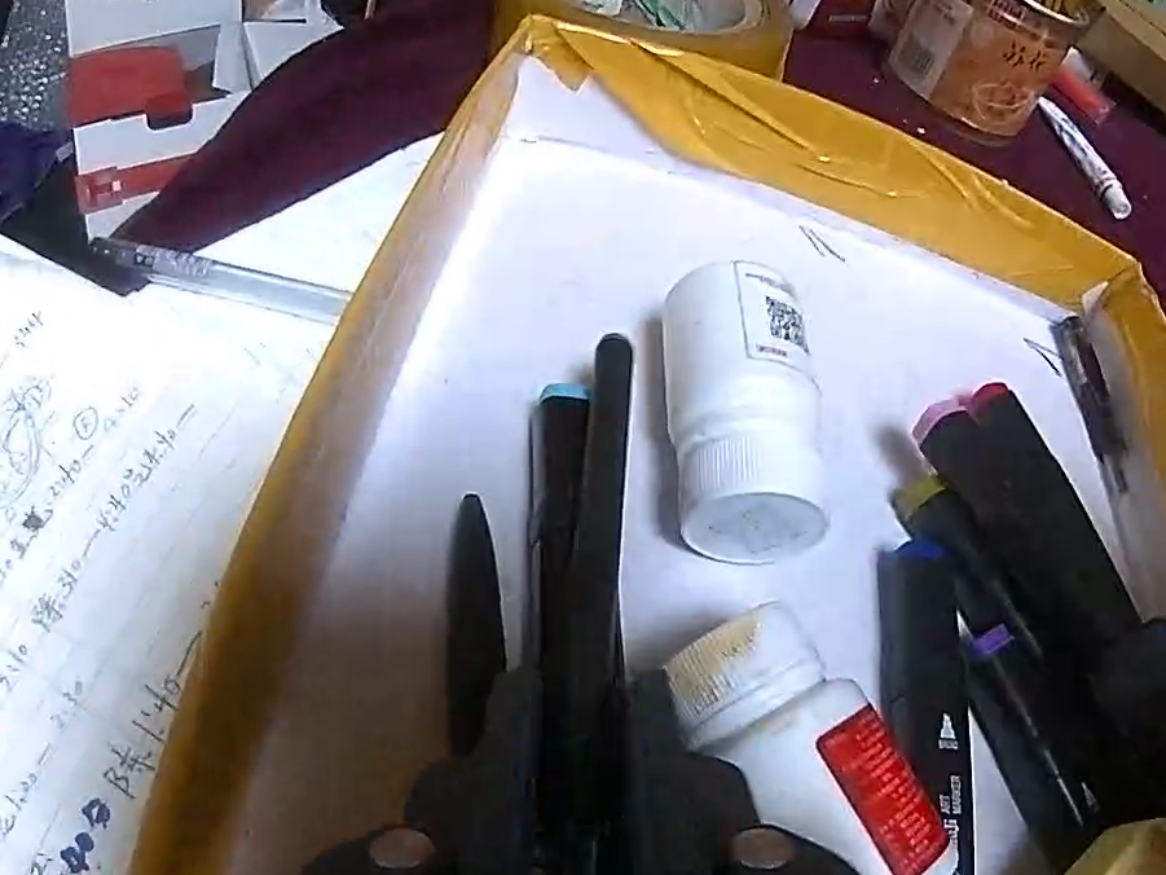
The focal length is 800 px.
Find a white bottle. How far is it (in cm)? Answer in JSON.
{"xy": [743, 390], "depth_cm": 15.3}
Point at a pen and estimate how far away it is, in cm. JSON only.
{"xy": [189, 272], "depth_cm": 17.7}
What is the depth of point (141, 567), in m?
0.142
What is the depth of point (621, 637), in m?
0.140
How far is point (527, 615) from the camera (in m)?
0.139
